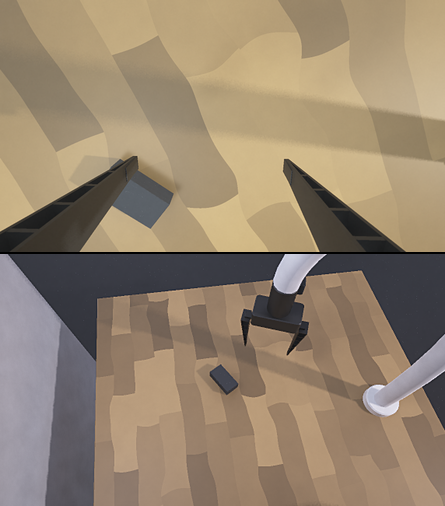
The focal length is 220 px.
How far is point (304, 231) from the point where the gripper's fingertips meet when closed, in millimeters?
207

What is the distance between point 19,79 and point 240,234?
315 mm

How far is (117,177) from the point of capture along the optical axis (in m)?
0.134

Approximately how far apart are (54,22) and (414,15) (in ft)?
1.230

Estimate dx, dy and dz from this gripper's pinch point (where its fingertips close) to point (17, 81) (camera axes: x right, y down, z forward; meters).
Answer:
(-0.215, -0.077, 0.079)

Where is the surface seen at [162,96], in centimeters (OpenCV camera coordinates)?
(-6.7, -3.4, 24.8)

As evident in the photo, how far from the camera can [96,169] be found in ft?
0.877

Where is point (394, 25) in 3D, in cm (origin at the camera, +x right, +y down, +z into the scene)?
(18.1, -10.6, 23.4)

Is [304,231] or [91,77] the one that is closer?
[91,77]

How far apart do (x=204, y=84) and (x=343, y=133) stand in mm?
173

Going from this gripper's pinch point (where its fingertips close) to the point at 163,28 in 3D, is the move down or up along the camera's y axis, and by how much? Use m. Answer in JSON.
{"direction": "up", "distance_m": 0.129}

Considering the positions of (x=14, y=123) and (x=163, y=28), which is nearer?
(x=163, y=28)

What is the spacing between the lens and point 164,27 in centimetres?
23.1

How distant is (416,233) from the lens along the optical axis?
0.970 feet

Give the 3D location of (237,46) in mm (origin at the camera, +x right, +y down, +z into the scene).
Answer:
(16, -85, 237)

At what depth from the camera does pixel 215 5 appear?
0.227 metres

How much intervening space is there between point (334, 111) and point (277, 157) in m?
0.084

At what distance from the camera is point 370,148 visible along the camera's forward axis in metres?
0.266

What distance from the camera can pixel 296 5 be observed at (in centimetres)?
22.8

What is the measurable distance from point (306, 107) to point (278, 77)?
4.8 cm

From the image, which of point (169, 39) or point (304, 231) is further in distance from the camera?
point (304, 231)

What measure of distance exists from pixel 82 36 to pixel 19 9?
6.4cm

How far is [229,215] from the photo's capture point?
11.23 inches

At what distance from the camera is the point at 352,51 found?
240 mm

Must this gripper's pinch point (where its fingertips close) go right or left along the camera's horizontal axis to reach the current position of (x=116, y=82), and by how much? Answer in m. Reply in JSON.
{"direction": "left", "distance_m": 0.107}
